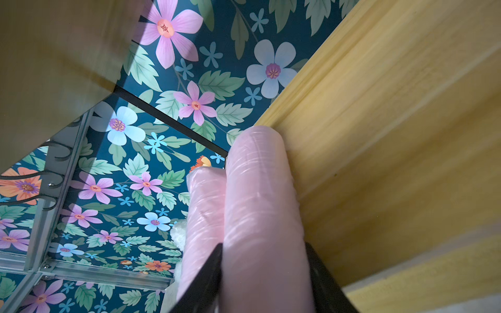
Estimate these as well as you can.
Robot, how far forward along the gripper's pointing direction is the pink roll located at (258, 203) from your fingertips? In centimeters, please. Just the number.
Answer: 0.7
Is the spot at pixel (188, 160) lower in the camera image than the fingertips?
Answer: no
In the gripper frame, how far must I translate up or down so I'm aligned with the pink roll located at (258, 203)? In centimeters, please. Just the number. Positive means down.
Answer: -2.6
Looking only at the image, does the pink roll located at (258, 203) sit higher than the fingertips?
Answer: yes
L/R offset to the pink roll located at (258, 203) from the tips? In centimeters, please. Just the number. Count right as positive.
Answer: -0.5
